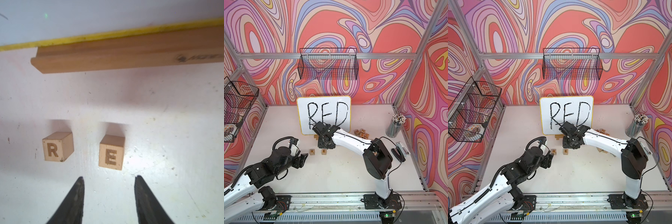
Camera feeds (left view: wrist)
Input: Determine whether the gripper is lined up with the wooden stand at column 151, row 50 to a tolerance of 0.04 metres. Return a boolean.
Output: false
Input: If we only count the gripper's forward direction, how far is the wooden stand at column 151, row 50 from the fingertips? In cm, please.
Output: 5
